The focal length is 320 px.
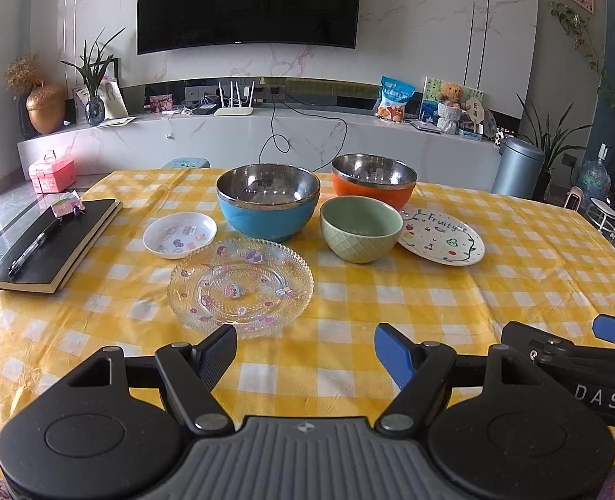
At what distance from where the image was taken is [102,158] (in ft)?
5.04

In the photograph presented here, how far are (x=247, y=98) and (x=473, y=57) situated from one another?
4.447ft

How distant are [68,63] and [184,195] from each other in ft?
6.12

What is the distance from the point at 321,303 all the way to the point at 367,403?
4.63 inches

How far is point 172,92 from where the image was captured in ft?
5.30

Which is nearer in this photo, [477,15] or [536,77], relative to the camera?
[477,15]

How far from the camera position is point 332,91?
1.65 meters

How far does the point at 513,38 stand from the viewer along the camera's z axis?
51.74 inches

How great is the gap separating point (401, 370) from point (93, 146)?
2008 mm

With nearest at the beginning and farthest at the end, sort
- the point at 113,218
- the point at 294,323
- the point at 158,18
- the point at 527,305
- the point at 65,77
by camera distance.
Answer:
the point at 294,323 → the point at 527,305 → the point at 113,218 → the point at 158,18 → the point at 65,77

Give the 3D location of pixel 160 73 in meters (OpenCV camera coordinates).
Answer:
(-0.866, -1.054, 1.526)

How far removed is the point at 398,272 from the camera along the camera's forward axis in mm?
364

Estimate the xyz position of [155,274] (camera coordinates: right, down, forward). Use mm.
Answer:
(-172, 27, 330)

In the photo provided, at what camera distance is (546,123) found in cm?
152.2

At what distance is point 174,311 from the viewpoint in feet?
0.94

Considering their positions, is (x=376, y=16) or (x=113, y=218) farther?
(x=376, y=16)

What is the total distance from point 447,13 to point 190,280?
1.93 meters

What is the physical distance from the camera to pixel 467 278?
0.36m

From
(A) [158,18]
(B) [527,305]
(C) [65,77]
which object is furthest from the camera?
(C) [65,77]

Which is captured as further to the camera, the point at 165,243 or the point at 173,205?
the point at 173,205

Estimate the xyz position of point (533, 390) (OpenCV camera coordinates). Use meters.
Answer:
(0.058, 0.036, 0.060)

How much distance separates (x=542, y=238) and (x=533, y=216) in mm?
105

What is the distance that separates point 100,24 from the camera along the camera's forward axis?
1.25 meters
